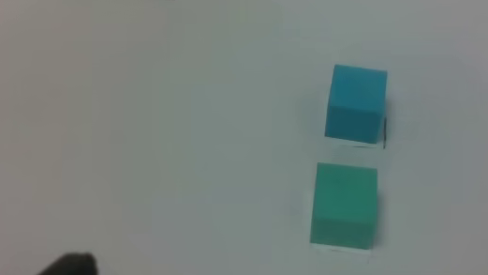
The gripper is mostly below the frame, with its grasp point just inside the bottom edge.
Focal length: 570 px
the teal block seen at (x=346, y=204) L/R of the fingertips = right
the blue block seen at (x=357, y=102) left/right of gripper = right
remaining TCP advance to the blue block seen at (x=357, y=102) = 28.6 cm
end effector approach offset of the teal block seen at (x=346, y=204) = 21.4 cm
